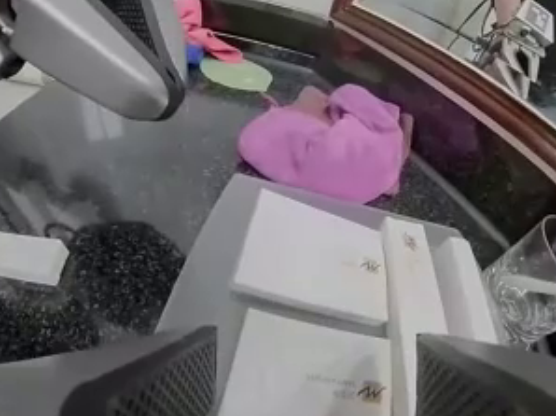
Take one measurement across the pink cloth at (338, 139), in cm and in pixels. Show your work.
True size: about 15.8 cm
Endpoints: (259, 117), (404, 158)
Size in pixels = sqrt((404 - 259)^2 + (158 - 117)^2) = 151 px
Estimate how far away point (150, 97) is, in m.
0.10
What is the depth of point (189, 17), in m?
0.36
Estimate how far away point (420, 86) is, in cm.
31.9
